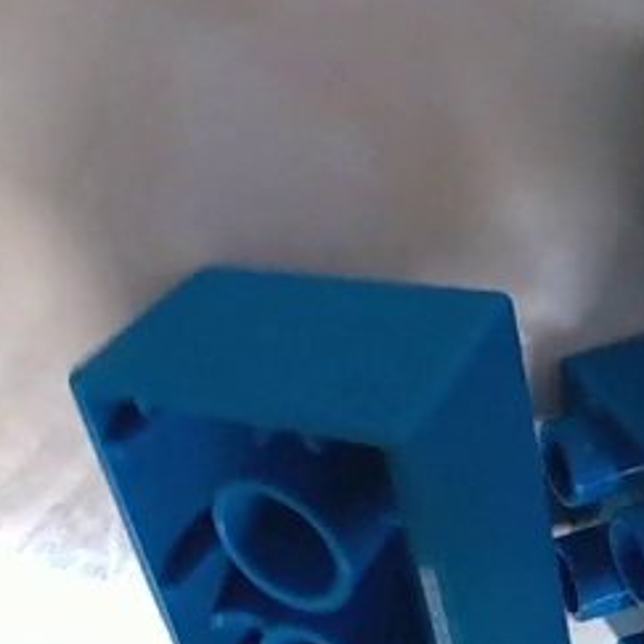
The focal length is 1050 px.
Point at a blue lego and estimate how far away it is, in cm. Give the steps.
Position in the image: (316, 449)
Opposite edges: (164, 608), (550, 538)
Apparent size = √((550 − 164)² + (608 − 538)²) = 392 px
Physical size ≈ 3.2 cm
Distance = focal length × physical size ÷ apparent size = 1050 × 3.2 ÷ 392 = 8.6 cm
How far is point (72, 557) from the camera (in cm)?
10.6
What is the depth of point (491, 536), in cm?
8.0
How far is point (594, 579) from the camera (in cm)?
10.6
